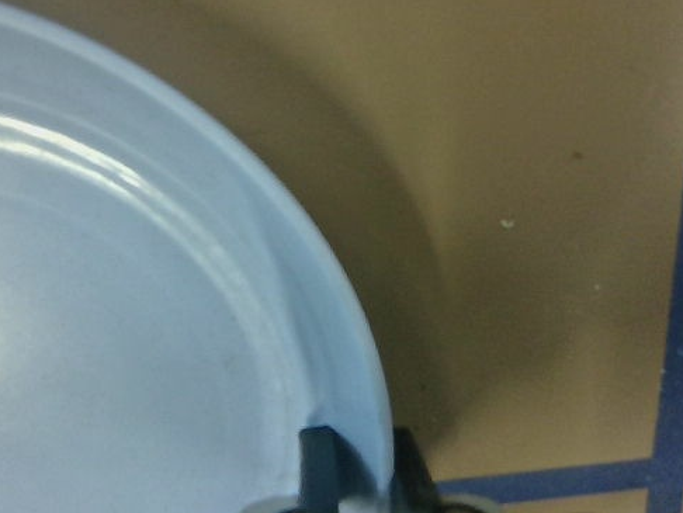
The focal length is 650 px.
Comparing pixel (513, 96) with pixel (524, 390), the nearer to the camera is pixel (513, 96).
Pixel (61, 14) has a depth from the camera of 0.120 m.
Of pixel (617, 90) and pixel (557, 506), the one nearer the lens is pixel (617, 90).
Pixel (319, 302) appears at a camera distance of 0.135 m.
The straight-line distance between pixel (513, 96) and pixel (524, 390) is 0.071 m.
